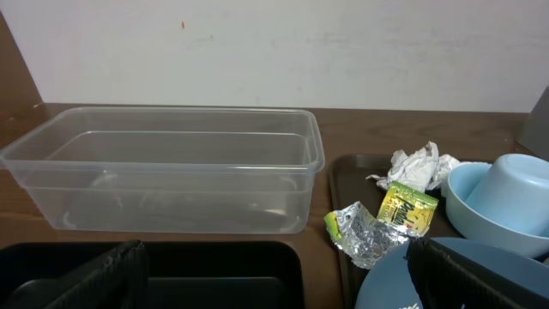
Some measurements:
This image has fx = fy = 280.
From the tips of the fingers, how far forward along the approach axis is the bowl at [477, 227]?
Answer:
5.9 in
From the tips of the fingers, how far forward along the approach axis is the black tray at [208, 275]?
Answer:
4.6 in
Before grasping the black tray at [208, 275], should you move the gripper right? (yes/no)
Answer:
No
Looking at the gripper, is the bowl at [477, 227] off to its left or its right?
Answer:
Right
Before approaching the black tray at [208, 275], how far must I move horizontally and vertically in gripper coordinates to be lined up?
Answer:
2.5 in to the left and 5.9 in down
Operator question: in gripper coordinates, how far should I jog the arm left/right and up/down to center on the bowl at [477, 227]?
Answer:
8.0 in to the right and 4.6 in down
